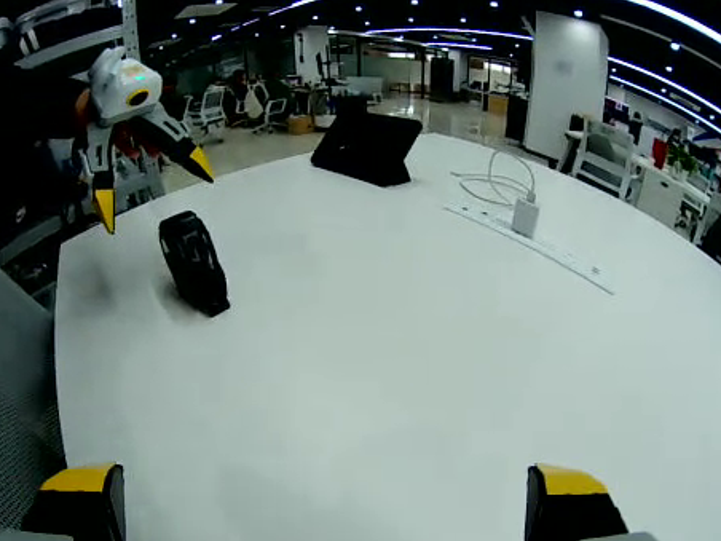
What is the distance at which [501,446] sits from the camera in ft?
0.673

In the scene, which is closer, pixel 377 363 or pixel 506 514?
pixel 506 514

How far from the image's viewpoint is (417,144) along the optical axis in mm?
957

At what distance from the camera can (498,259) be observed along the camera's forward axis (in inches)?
16.53

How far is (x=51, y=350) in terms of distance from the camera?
26.7 cm

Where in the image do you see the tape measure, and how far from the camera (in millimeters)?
(195, 257), 292 millimeters

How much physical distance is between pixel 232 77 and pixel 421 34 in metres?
3.730

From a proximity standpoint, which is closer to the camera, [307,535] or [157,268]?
[307,535]

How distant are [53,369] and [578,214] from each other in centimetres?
90.1

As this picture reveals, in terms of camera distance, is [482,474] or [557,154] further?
[557,154]

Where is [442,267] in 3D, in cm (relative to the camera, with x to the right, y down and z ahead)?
(9.7, -0.5, 39.4)

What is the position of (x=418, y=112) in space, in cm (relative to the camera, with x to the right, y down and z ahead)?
(100.9, -259.7, 509.6)

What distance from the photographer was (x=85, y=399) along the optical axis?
0.209m

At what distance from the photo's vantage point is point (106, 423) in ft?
0.640

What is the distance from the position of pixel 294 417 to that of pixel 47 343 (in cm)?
32.6

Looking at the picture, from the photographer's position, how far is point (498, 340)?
295mm

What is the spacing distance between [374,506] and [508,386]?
0.483 feet

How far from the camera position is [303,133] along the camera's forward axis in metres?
4.502
